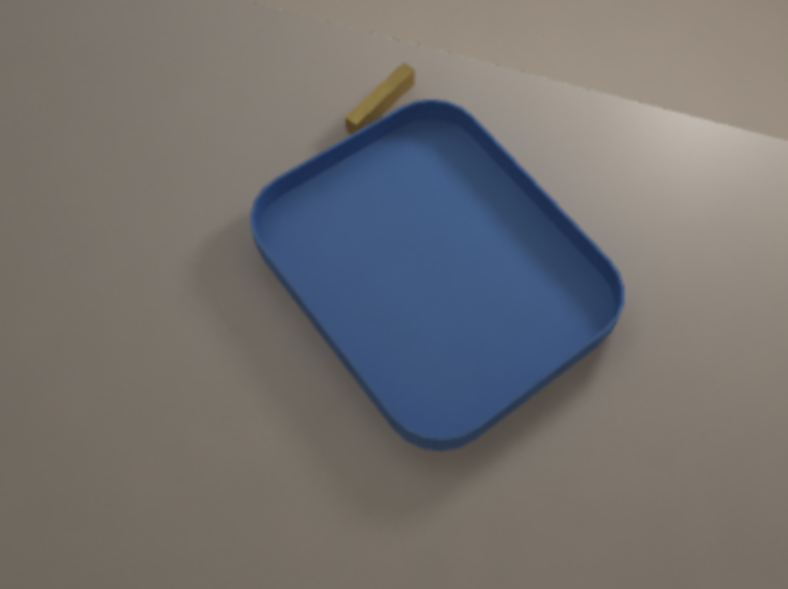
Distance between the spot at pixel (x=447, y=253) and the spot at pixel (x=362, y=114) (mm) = 173
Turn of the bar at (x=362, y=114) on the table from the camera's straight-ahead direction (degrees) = 40
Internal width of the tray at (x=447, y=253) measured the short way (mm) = 247
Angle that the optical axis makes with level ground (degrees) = 64
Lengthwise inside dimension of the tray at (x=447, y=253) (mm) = 305
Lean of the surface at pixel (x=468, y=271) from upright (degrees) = 90
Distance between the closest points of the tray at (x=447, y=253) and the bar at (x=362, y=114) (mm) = 12
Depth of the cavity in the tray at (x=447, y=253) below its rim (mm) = 28
